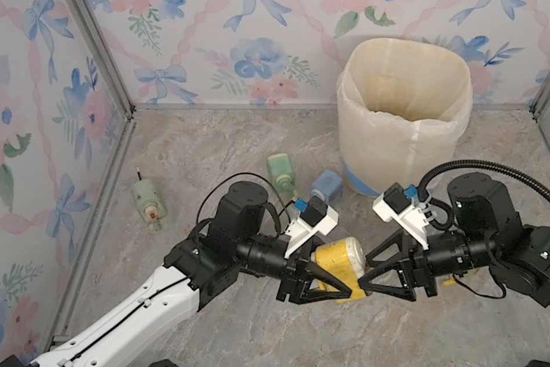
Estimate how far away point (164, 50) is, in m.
1.123
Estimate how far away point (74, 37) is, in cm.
101.0
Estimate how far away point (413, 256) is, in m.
0.564
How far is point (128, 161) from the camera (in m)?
1.130
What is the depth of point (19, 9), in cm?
81.5
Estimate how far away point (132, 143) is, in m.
1.164
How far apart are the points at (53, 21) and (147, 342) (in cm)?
75.4
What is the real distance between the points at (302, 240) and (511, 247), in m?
0.272
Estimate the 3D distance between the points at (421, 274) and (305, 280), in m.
0.157
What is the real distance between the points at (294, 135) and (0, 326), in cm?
74.1
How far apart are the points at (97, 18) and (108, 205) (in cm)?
45.6
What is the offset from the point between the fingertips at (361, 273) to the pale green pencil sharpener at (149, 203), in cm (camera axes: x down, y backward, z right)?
-6.6, -30.7, -42.7
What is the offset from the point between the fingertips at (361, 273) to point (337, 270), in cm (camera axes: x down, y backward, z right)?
-1.0, 2.5, -3.7
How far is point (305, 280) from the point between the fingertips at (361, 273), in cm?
9.1
